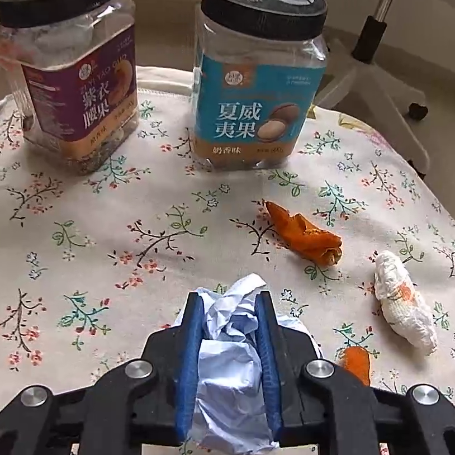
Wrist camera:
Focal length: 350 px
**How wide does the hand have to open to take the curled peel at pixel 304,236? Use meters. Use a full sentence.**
To grasp the curled peel at pixel 304,236, the gripper must open about 0.028 m.

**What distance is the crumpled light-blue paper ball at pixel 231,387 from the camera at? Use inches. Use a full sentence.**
The distance between the lens and the crumpled light-blue paper ball at pixel 231,387 is 3.5 in.

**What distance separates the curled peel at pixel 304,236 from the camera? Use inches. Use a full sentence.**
The camera is separated from the curled peel at pixel 304,236 by 10.4 in.

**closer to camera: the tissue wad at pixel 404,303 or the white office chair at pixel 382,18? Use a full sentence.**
Depth-wise, of the tissue wad at pixel 404,303 and the white office chair at pixel 382,18, the nearer is the tissue wad.

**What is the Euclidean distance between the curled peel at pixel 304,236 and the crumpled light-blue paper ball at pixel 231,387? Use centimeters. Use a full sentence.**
distance from the curled peel at pixel 304,236 to the crumpled light-blue paper ball at pixel 231,387 is roughly 18.6 cm

